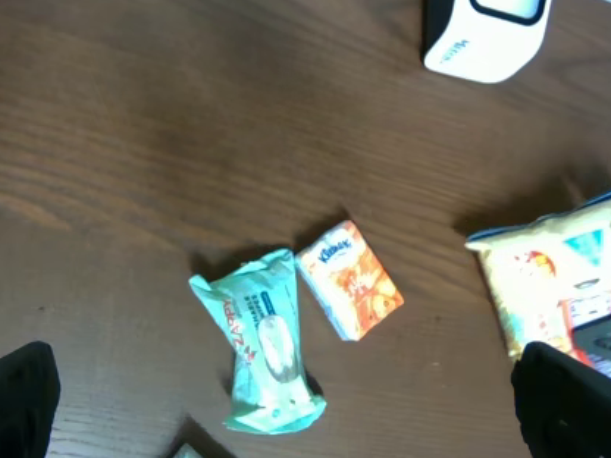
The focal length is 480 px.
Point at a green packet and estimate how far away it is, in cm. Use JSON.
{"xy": [250, 300], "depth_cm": 31.5}
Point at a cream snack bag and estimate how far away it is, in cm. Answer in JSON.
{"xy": [563, 267], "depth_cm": 36.9}
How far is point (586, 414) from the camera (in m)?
0.070
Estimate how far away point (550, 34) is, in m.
0.484
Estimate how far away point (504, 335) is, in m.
0.402
